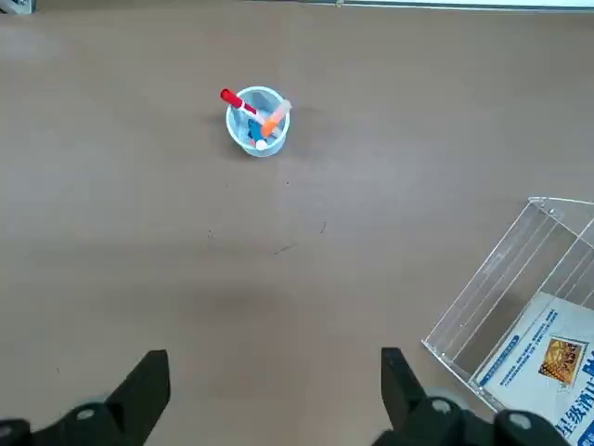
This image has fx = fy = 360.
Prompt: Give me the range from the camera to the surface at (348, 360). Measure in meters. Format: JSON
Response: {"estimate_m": 0.625}

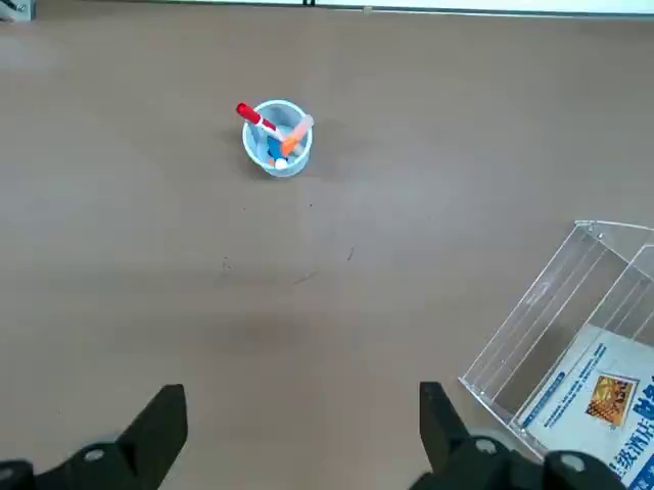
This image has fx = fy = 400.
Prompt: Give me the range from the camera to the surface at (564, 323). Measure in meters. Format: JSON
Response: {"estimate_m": 0.622}

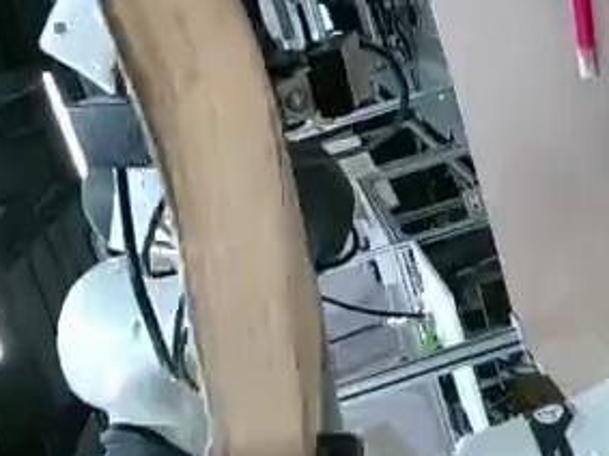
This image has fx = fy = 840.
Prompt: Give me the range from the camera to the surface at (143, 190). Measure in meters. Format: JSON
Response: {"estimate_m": 0.431}

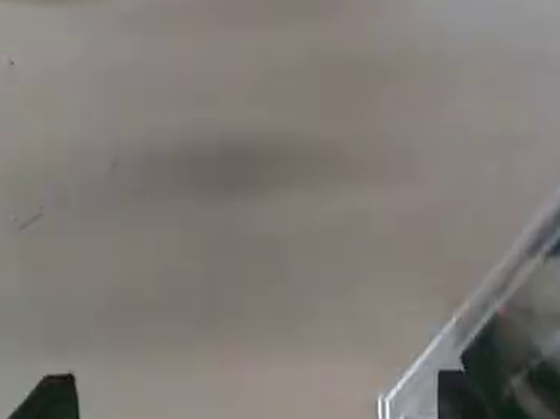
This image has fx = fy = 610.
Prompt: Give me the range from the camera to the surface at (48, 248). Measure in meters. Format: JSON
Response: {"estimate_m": 0.461}

